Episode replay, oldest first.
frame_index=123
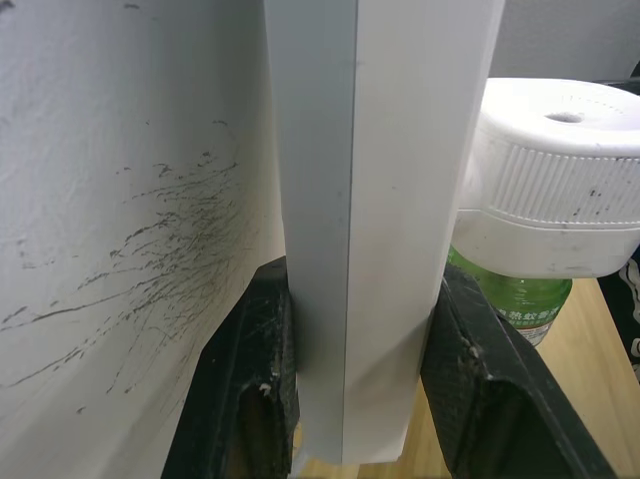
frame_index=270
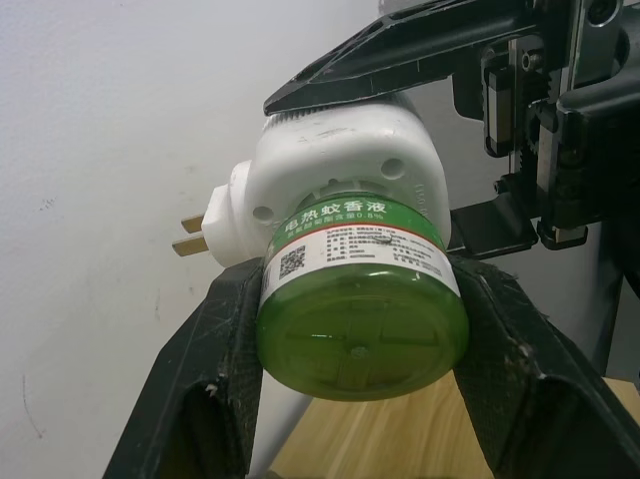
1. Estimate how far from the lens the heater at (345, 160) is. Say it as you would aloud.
four inches
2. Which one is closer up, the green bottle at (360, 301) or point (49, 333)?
the green bottle at (360, 301)
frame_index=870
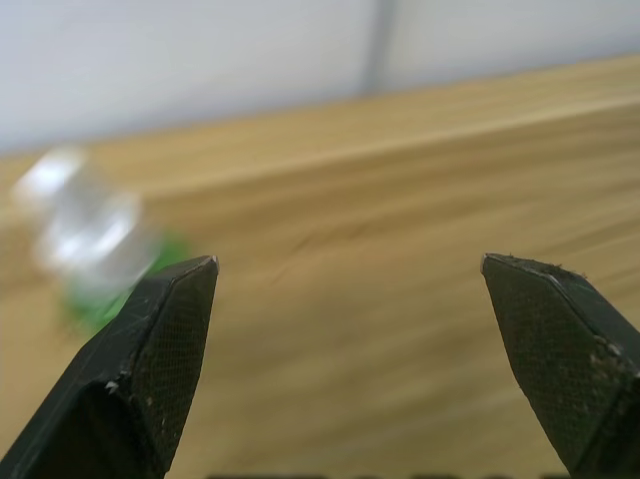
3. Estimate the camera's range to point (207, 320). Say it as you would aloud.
four inches
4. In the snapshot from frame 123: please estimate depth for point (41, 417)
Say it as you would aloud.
three inches
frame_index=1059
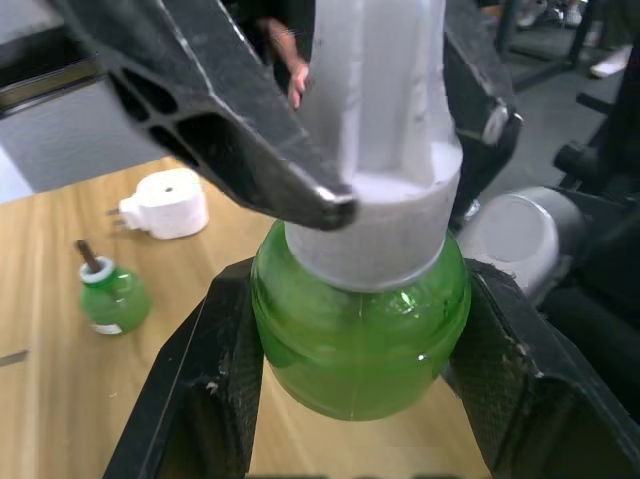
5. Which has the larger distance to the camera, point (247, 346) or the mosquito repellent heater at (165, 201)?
the mosquito repellent heater at (165, 201)
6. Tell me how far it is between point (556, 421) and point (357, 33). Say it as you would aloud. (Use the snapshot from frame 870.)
ten inches
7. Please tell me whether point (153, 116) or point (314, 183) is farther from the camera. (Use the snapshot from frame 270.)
point (153, 116)
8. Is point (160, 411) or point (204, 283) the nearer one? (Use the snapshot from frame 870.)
point (160, 411)
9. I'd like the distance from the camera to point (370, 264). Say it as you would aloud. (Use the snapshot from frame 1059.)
two inches
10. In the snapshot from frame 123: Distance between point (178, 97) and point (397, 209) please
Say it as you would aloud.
two inches
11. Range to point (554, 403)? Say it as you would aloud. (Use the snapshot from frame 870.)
three inches
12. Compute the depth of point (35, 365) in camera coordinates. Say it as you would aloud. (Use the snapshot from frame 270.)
seven inches
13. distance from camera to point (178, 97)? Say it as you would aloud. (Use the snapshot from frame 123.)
three inches
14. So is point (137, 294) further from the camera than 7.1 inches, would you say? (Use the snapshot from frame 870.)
no
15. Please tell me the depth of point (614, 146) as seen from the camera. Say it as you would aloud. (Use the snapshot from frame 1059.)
eighteen inches
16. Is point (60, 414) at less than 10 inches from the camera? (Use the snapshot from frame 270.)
yes
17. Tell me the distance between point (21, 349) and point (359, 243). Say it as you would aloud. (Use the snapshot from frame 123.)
two inches
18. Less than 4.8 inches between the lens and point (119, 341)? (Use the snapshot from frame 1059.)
no
